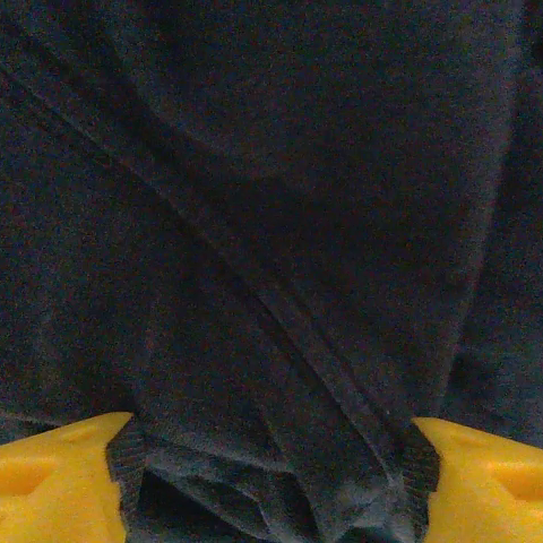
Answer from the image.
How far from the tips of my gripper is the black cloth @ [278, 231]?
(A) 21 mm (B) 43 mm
B
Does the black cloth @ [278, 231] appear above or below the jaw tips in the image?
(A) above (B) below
A
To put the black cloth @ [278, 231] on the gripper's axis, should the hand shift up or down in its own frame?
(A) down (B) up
B
